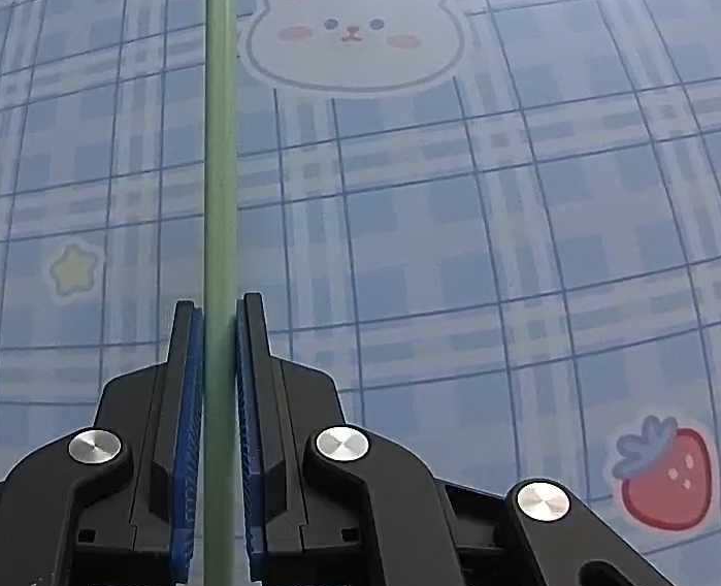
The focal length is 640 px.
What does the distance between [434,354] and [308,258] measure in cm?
4.0

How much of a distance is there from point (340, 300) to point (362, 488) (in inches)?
3.20

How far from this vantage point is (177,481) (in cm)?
7.8

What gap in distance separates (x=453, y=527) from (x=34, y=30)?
0.21 m

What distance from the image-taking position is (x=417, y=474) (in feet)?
0.27

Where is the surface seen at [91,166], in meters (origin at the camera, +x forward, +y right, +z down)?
(0.175, -0.080, -0.037)

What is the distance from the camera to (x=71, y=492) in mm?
70

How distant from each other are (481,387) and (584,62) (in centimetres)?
9.4

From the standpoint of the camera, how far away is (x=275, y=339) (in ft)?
0.51

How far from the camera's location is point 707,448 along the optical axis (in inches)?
5.37

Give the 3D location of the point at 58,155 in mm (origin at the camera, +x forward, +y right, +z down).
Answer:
(178, -93, -41)

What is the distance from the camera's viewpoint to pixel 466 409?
147 millimetres

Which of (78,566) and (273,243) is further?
(273,243)

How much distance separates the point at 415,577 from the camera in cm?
6.5

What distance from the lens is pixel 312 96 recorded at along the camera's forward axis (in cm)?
17.3

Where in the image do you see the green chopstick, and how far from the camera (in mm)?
(220, 158), 136 mm

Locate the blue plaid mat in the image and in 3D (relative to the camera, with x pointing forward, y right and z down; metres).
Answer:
[641, 209], at (0.154, 0.074, -0.018)

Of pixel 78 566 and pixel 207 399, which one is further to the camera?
pixel 207 399
